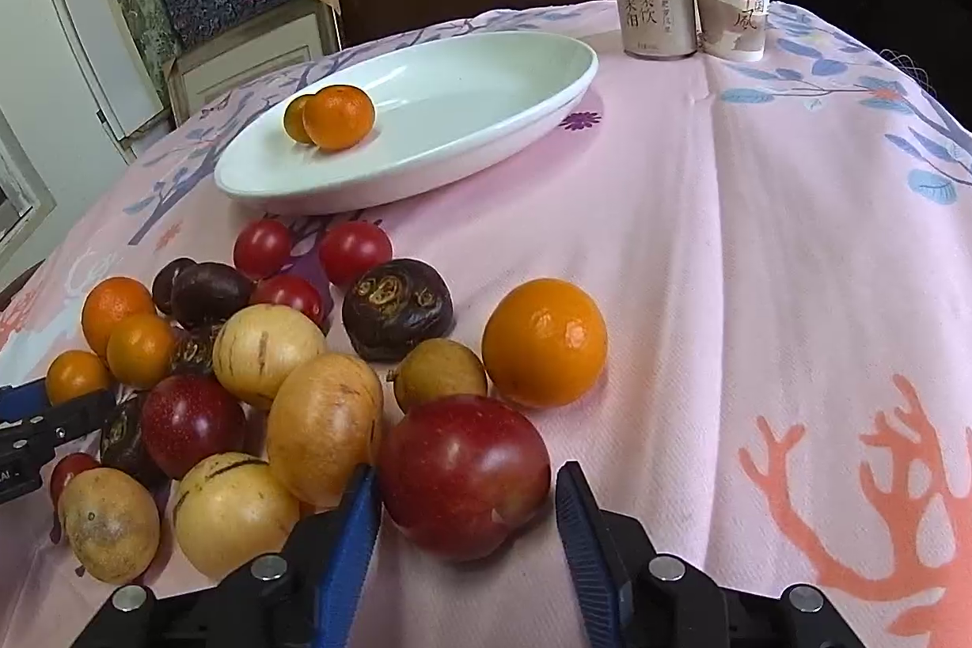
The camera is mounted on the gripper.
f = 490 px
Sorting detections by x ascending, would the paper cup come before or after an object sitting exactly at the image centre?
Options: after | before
after
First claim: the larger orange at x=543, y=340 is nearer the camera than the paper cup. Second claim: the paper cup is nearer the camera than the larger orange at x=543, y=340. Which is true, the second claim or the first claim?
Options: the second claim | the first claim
the first claim
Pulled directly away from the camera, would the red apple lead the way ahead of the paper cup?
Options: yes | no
no
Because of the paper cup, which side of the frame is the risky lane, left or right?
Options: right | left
right
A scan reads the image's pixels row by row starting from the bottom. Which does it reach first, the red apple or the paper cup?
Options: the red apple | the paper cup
the red apple
